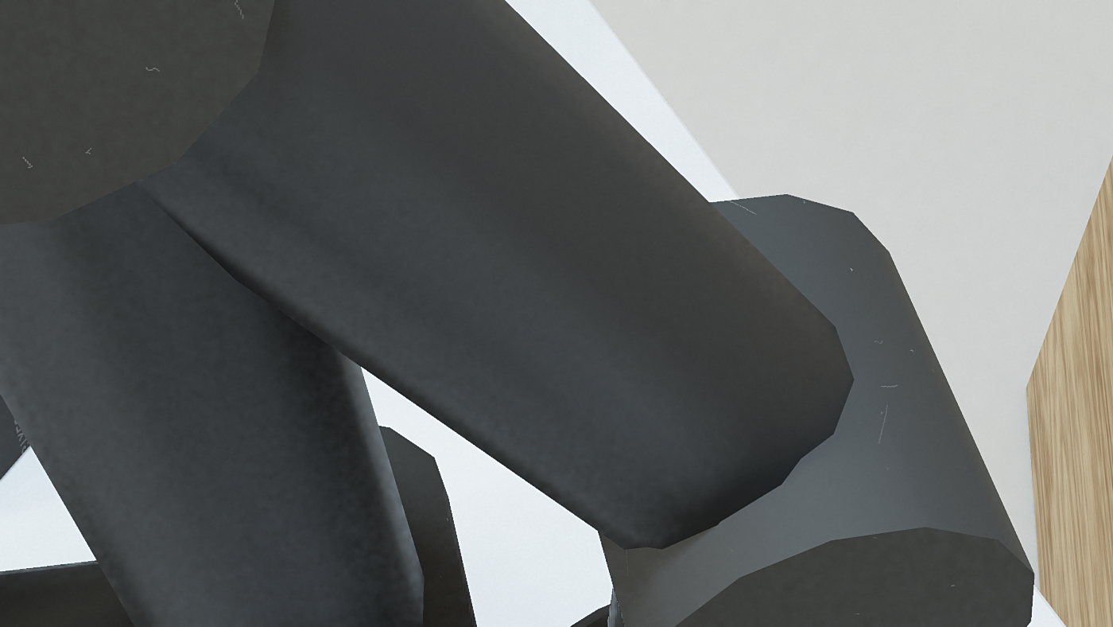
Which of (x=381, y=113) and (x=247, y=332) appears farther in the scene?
(x=247, y=332)

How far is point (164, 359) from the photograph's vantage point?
253mm

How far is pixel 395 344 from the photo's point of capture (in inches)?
10.03

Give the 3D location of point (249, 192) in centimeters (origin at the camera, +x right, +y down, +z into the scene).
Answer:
(-3.6, -1.4, 22.7)

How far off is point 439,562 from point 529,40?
150mm

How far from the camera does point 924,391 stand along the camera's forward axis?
318 millimetres

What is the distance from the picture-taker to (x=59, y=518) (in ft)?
1.582

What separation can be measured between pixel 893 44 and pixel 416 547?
4.627 ft

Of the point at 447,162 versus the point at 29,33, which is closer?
the point at 29,33

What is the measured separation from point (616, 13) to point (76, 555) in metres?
1.299

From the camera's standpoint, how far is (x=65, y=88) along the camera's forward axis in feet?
0.640

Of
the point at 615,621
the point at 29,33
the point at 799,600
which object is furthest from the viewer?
the point at 615,621

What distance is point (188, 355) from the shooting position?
25.4 cm

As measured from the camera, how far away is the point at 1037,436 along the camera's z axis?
4.563 ft

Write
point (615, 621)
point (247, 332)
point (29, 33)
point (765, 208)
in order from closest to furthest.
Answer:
point (29, 33)
point (247, 332)
point (765, 208)
point (615, 621)

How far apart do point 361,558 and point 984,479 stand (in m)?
0.103

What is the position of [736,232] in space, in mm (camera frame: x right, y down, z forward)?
(27, -12, 294)

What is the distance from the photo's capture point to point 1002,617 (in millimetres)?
319

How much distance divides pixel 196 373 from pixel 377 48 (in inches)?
2.28

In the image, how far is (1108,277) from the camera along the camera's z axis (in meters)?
1.244

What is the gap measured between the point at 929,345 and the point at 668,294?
0.088 m

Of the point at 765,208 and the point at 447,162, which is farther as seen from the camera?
the point at 765,208

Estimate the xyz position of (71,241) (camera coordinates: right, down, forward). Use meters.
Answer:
(-0.058, -0.009, 0.231)
